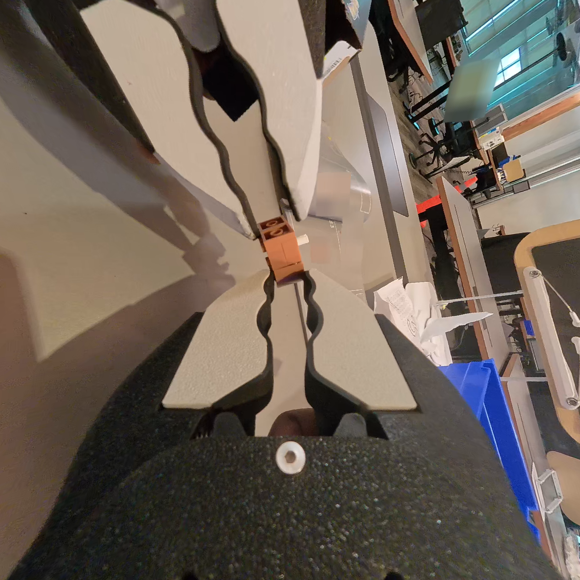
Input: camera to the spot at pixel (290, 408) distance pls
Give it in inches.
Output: Roughly 8 inches.
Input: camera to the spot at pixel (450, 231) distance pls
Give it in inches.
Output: Roughly 57 inches.
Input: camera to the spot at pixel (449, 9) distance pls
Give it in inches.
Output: Roughly 85 inches.
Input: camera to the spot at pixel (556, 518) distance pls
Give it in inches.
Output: Roughly 57 inches.
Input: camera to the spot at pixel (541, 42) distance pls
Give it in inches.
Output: Roughly 172 inches.
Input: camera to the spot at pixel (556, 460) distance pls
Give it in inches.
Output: Roughly 51 inches.
